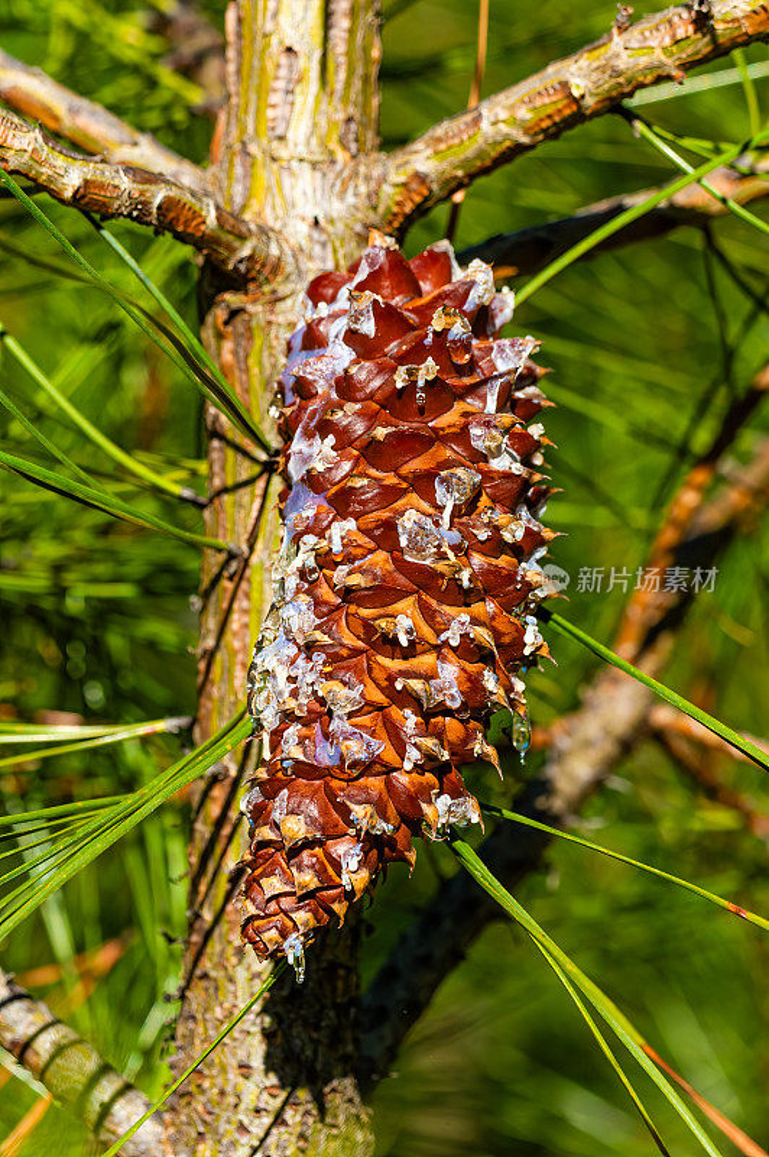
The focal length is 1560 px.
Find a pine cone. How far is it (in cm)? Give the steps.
Position in the image: (388, 582)
Edges: (301, 963), (445, 246)
Apparent size = √((445 − 301)² + (963 − 246)²) = 731 px
Real size ≈ 14.5 cm
Depth = focal length × real size / apparent size = 1560 × 14.5 / 731 = 30.9 cm
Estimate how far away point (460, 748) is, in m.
0.31
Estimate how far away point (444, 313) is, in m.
0.31
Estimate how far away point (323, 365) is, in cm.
31.9
